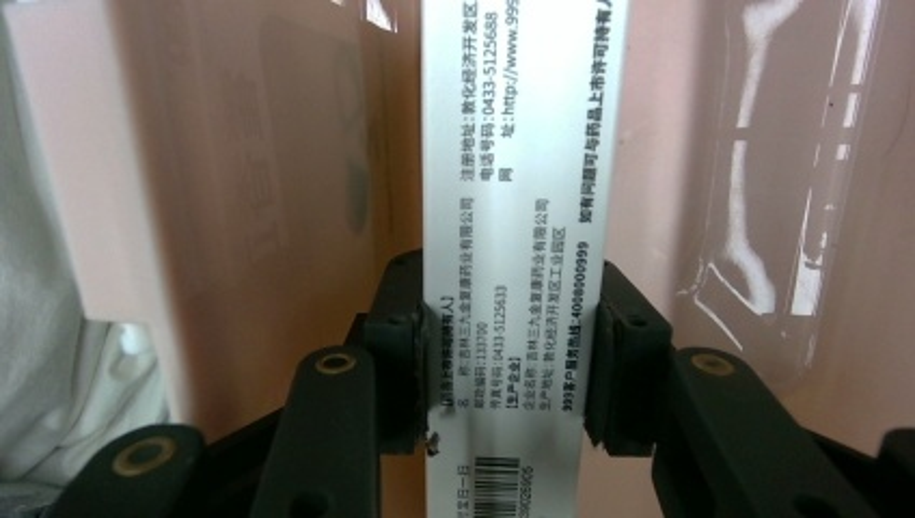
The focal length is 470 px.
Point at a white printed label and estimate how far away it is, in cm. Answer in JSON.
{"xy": [523, 59], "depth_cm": 5.8}
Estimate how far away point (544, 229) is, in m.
0.064
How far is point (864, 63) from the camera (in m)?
0.146
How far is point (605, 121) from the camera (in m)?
0.060
